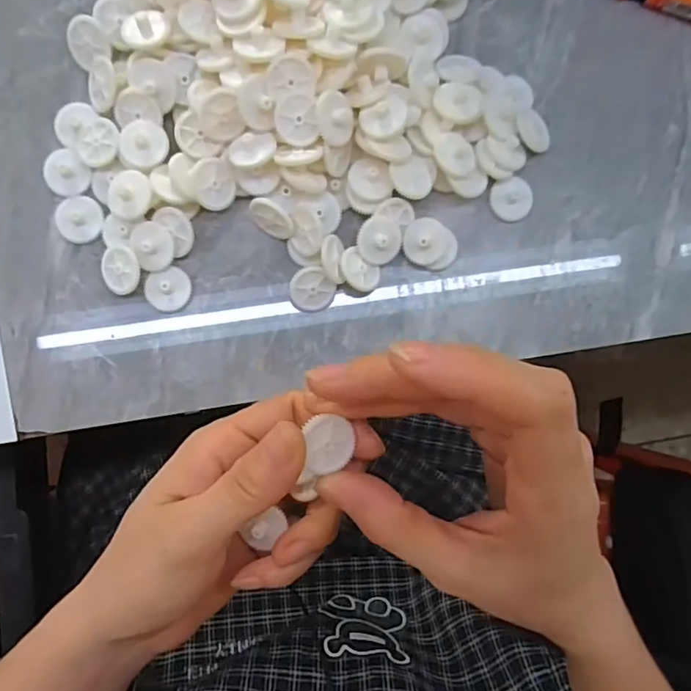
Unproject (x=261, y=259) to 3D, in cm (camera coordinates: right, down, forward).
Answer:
(-4.1, -4.1, 27.5)

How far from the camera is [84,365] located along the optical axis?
261mm

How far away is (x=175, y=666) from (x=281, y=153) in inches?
9.86

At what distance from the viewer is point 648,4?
0.984 feet

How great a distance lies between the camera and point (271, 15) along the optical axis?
0.255 meters

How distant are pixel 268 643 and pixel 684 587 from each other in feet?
1.427

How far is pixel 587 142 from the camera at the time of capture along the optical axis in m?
0.294

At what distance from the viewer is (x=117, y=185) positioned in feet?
0.845

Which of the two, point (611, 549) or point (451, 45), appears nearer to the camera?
point (451, 45)

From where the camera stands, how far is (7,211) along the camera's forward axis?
26.5cm

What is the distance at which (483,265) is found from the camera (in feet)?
0.941

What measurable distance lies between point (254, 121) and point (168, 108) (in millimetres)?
44

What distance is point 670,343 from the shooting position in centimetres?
106.3

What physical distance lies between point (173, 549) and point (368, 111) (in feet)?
0.666

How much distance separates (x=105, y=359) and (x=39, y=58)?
0.470 ft

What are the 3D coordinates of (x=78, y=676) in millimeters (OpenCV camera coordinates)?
(-105, 130, 203)

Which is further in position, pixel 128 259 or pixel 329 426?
pixel 128 259

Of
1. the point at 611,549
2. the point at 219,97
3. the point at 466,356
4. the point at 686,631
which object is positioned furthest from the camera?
the point at 611,549

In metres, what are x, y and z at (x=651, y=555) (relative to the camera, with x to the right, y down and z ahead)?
(0.294, 0.204, 0.519)

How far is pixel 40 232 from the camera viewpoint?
0.264 m

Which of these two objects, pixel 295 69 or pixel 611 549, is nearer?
pixel 295 69

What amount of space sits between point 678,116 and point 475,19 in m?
0.115

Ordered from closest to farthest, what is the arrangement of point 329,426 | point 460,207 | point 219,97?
1. point 329,426
2. point 219,97
3. point 460,207
